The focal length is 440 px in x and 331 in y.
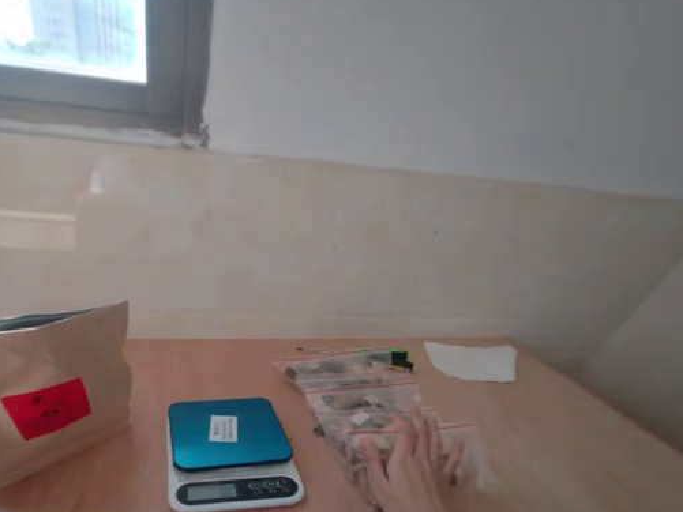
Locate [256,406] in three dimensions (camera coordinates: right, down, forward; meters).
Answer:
(-0.100, 0.241, 0.486)

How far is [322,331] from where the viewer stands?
71.4 centimetres

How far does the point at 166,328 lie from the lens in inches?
23.99

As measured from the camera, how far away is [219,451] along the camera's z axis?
0.393 meters

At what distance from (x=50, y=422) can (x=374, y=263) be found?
1.761ft

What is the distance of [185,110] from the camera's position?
577 mm

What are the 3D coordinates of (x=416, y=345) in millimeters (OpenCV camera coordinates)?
(136, 214, 794)

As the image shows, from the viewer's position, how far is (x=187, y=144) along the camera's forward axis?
1.906 feet

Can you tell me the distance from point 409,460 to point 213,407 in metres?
0.237

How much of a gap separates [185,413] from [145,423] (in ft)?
0.177

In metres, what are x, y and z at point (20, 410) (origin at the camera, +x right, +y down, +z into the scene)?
(-0.272, 0.169, 0.302)

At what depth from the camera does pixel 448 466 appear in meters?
0.387

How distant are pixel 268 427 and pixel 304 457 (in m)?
0.062

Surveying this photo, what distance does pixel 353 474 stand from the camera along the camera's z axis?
1.359 feet

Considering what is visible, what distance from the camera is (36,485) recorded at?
32.1cm

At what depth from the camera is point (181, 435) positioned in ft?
1.337
